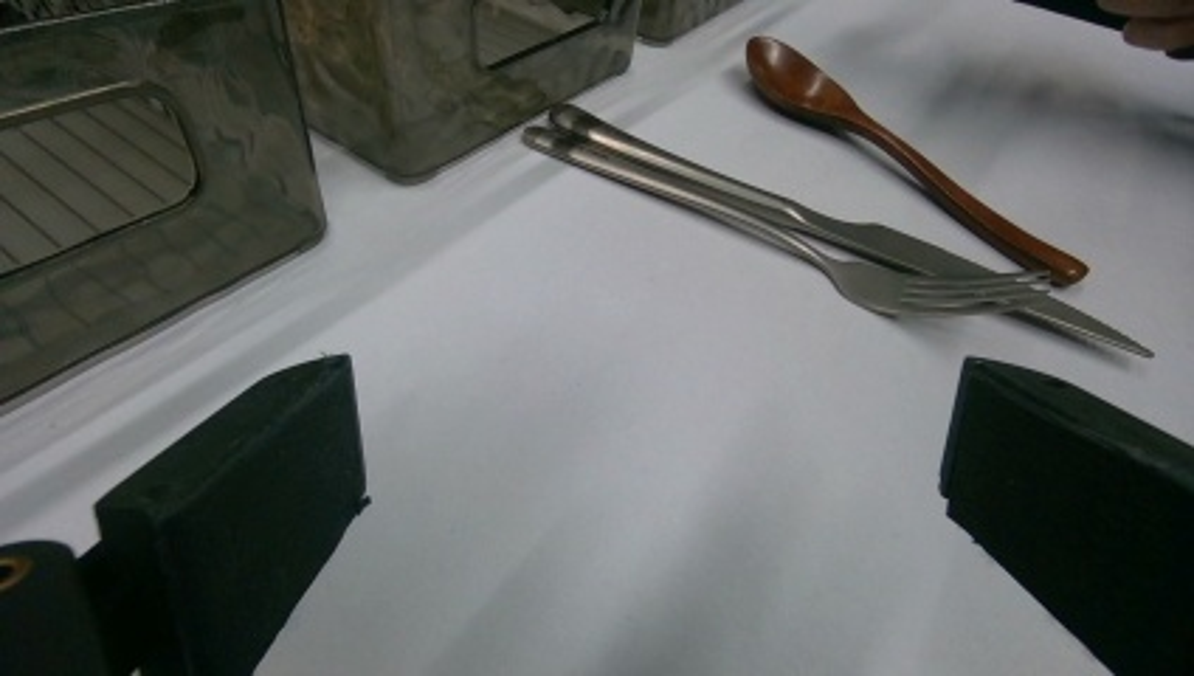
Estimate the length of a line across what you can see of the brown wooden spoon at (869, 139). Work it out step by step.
True span ≈ 17.3 cm
Edges: (747, 49), (1064, 284)
Span in the image = √((1064 − 747)² + (284 − 49)²) = 395 px
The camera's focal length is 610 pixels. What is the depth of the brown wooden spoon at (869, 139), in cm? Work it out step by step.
Depth = focal length × true span / span in the image = 610 × 17.3 / 395 = 26.7 cm
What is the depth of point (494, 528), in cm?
14.2
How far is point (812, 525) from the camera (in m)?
0.153
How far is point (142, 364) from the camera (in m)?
0.158
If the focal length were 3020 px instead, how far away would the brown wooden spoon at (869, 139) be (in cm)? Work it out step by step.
Depth = focal length × true span / span in the image = 3020 × 17.3 / 395 = 132.3 cm
